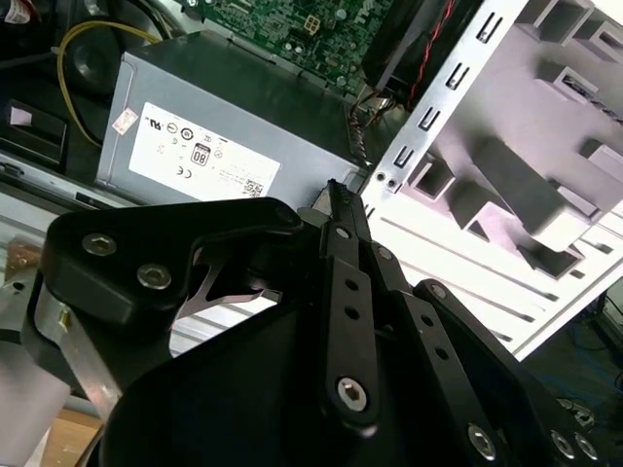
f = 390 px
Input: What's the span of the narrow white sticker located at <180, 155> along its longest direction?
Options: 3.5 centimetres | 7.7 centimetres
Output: 7.7 centimetres
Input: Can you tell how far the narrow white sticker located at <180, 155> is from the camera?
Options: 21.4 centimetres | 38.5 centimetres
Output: 21.4 centimetres
